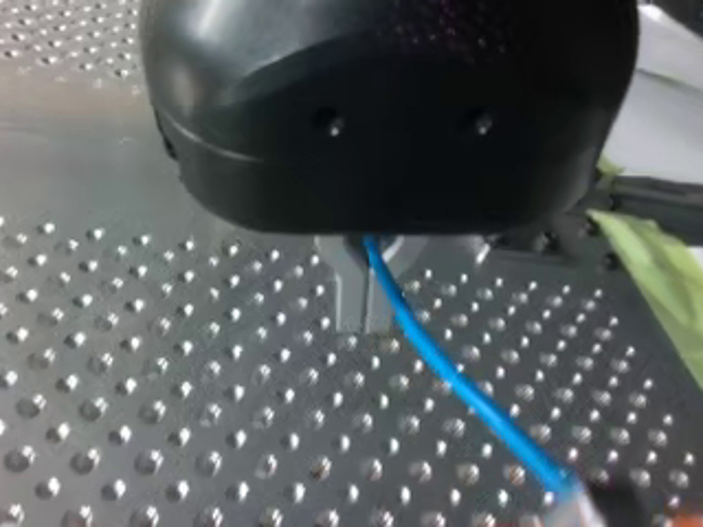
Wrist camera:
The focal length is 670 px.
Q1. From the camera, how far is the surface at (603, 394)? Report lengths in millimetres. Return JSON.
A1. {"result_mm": 313}

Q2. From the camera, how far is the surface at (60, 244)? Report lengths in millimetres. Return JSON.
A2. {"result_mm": 279}

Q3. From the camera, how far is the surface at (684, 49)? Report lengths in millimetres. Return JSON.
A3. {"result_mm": 782}

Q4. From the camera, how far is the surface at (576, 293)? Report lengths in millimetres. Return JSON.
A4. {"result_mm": 364}

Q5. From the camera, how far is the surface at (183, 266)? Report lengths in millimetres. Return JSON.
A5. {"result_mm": 291}

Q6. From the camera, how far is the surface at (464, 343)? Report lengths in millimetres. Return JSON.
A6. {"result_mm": 310}

